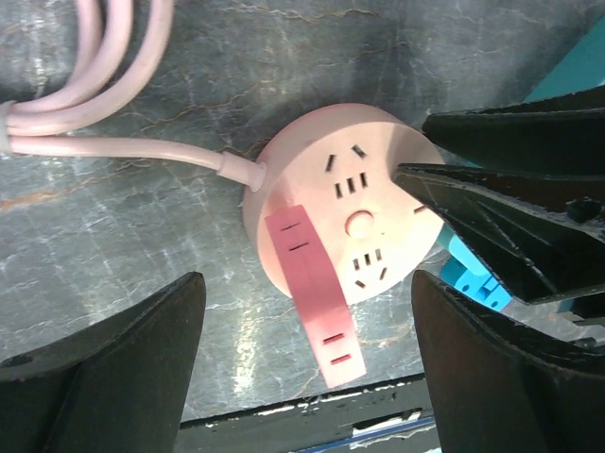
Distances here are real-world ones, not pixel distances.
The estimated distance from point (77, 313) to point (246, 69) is 14.3 cm.
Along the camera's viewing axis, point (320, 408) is 31.1 cm out.
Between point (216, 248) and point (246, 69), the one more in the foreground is point (246, 69).
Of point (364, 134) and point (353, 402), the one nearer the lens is point (364, 134).
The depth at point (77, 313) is 20.2 cm.
